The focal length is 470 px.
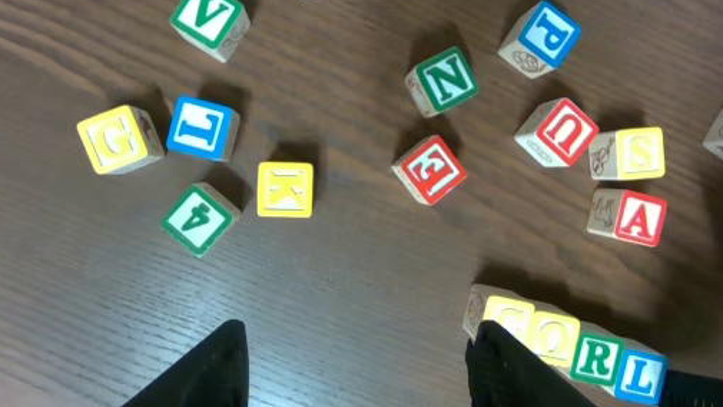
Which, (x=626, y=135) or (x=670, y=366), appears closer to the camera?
(x=626, y=135)

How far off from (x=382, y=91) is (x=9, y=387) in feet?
0.950

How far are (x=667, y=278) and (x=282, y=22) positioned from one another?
30.5cm

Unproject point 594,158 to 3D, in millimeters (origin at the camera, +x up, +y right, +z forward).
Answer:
(29, 150, 299)

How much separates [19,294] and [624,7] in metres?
0.422

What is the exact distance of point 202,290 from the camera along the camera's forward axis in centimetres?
28.7

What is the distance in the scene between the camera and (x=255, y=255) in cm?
28.8

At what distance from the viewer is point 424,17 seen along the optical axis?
0.289 metres

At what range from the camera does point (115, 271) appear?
281 mm

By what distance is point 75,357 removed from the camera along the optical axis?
0.282 m

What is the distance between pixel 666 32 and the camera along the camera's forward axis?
1.003 ft

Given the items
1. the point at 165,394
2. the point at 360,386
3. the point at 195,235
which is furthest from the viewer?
the point at 360,386

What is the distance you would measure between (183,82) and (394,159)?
0.137 meters

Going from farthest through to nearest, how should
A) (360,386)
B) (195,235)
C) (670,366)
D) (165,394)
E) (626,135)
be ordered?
(670,366) → (360,386) → (626,135) → (195,235) → (165,394)

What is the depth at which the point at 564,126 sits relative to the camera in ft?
0.892

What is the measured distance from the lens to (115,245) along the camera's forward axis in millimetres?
280

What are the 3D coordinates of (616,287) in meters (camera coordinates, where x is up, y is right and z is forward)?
(-0.056, 0.170, 0.313)

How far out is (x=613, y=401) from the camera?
0.319 m

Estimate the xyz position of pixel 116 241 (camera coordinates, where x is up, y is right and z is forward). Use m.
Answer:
(-0.023, -0.148, 0.280)

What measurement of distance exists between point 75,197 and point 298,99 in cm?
14.6

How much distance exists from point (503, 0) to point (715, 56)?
15.2 centimetres

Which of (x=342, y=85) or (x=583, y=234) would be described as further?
(x=583, y=234)

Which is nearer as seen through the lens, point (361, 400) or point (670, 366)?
point (361, 400)
